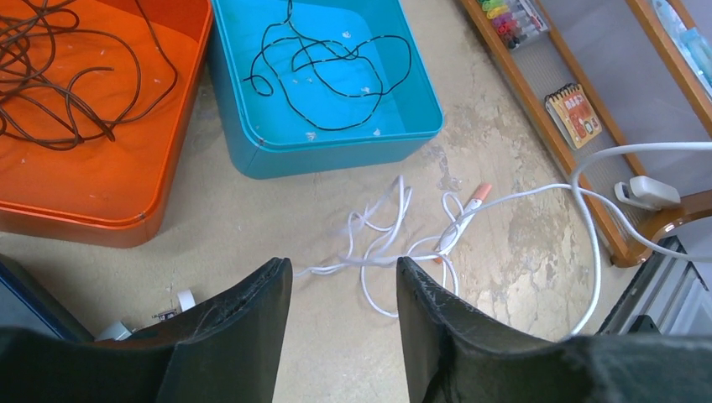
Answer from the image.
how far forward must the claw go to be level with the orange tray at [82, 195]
~8.0 cm
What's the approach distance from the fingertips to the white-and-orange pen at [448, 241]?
~13.8 cm
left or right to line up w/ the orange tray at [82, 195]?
left
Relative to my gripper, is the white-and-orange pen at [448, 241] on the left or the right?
right
